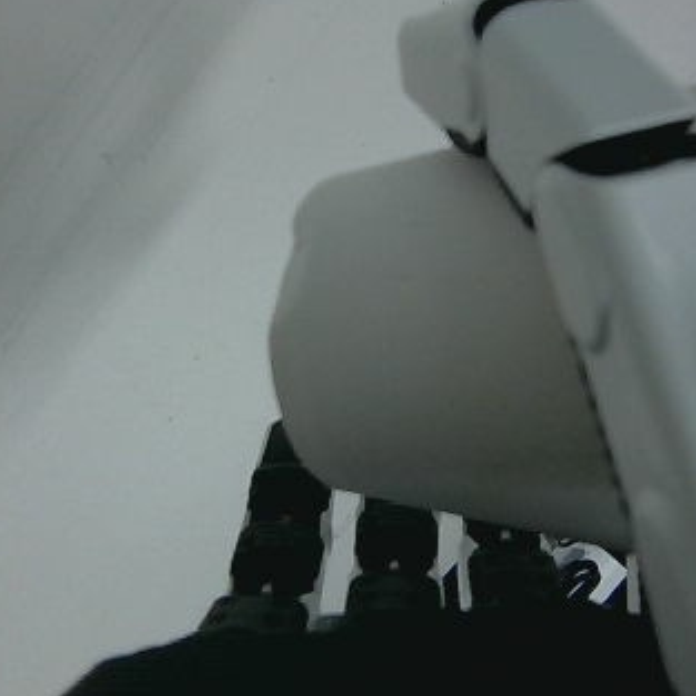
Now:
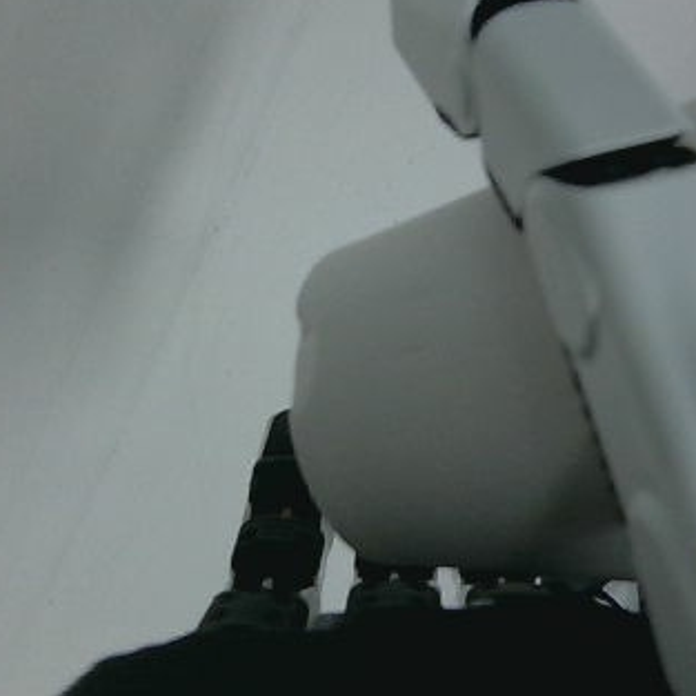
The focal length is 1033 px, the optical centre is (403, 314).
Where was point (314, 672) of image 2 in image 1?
on the gripper
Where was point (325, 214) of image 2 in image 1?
[92, 412]
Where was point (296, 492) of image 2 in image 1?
on the gripper
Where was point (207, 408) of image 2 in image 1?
out of view
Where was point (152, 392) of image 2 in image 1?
out of view
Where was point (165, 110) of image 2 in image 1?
out of view
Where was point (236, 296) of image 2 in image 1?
out of view
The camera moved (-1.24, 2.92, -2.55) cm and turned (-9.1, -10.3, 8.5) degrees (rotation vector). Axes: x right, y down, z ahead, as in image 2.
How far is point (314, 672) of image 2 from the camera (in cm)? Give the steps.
In image 1: it moves with the camera, so can't triangulate
Depth by eye ≈ 9.8 cm
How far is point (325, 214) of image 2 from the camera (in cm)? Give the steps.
In image 1: (92, 412)
Lens distortion: small
Without the rotation = (92, 412) rotated by (9.1, 10.3, -8.5) degrees = (292, 277)
Shift in y = 277 − 214 = 63 px
Pixels from centre = 277 − 314 = -37 px
Depth = (focal length × move down − pixels from centre × move ahead) / shift = (1033 × 2.92 − (-37) × (-2.55)) / 63 = (3016.36 − 94.35) / 63 = 2922.01 / 63 = 46.4 cm
